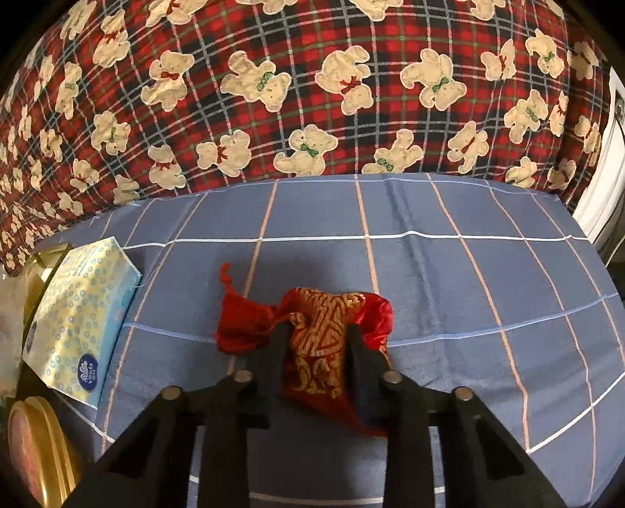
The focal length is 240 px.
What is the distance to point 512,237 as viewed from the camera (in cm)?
18.2

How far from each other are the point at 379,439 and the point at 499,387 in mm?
81

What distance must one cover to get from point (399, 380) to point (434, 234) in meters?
0.154

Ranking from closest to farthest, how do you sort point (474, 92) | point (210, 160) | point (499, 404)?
point (499, 404) → point (474, 92) → point (210, 160)

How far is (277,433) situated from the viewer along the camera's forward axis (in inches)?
4.01

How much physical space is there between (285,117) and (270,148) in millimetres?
43

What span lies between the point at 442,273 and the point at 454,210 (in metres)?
0.092

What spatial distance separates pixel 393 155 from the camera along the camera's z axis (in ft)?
0.820

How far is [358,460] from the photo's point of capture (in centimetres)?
9.0

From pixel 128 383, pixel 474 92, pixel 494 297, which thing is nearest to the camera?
pixel 128 383

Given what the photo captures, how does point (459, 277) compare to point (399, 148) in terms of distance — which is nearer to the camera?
point (459, 277)

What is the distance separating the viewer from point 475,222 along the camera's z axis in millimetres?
198

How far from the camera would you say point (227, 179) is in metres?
0.277

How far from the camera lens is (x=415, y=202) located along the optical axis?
0.220 m

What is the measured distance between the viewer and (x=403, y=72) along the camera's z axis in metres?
0.170

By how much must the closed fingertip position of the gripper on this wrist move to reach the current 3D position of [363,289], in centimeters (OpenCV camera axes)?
(3.1, -2.3, 3.0)

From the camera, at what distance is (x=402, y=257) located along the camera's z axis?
0.175 m

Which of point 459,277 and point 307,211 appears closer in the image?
point 459,277

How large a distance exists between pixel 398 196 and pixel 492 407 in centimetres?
20.6

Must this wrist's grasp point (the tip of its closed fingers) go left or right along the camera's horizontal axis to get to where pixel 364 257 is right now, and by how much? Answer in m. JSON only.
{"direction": "right", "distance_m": 0.036}

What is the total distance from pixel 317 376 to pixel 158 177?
1.043 ft

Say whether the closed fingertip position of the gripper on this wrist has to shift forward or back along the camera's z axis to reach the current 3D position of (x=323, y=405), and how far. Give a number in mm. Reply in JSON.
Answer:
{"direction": "back", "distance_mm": 36}

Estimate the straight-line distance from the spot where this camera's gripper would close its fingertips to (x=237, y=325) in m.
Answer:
0.047

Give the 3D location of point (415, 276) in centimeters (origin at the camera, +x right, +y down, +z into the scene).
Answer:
(7.2, 0.6, 16.2)

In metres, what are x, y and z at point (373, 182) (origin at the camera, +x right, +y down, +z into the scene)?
(0.065, -0.096, 0.249)

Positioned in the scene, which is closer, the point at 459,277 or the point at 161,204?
the point at 459,277

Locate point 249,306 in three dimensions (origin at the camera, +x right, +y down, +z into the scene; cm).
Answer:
(-3.9, 2.2, 13.8)
